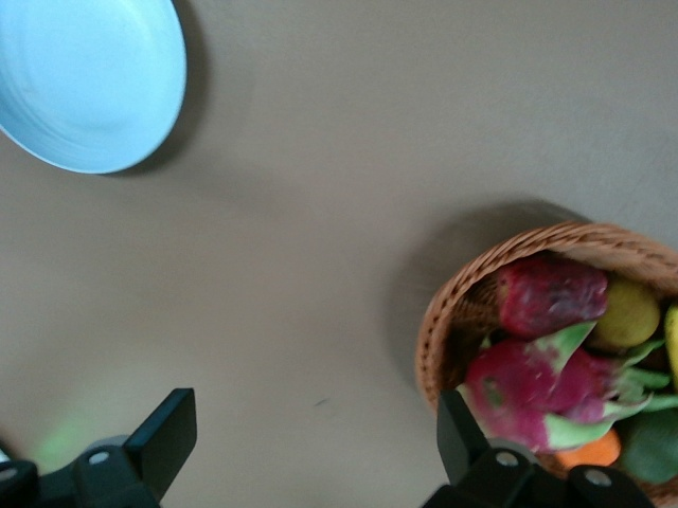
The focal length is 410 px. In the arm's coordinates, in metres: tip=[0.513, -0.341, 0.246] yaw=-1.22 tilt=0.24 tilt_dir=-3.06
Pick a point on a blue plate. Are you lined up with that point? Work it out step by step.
Blue plate: at (92, 69)
Where the gripper would land: (348, 241)
Offset right in the image ≈ -0.222 m
Offset up in the image ≈ 0.159 m
Image right, in the arm's axes = (cos(yaw), sin(yaw)) = (cos(-1.22), sin(-1.22)) = (0.344, -0.939)
Image up, in the arm's axes = (-sin(yaw), cos(yaw)) = (0.939, 0.344)
Move = offset right · image right + offset up · image up = -0.222 · (0.344, -0.939) + 0.159 · (0.939, 0.344) = (0.073, 0.263) m
Target = tip + move = (0.513, -0.341) + (0.073, 0.263) = (0.586, -0.078) m
Distance to move = √(0.073² + 0.263²) = 0.273 m
Lined up (within 0.02 m)? 0.273 ≥ 0.02, so no
